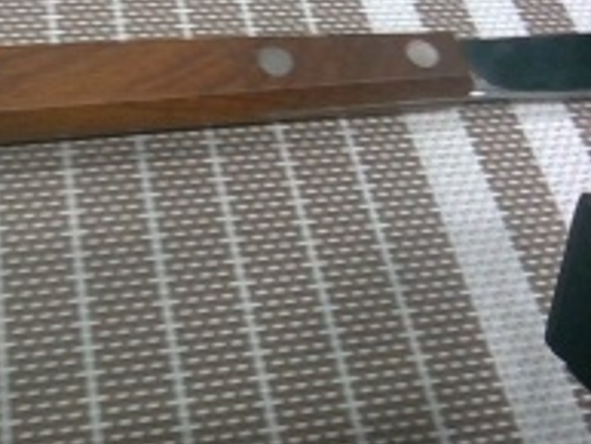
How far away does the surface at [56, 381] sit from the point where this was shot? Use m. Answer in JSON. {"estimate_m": 0.094}
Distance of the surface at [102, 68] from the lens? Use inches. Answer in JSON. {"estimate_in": 4.2}
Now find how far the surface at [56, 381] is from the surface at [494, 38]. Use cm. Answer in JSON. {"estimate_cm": 10.4}
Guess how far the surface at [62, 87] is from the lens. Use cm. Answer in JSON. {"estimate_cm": 10.3}
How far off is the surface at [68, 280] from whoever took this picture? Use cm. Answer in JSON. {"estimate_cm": 10.0}
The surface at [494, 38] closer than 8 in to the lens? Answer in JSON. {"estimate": true}
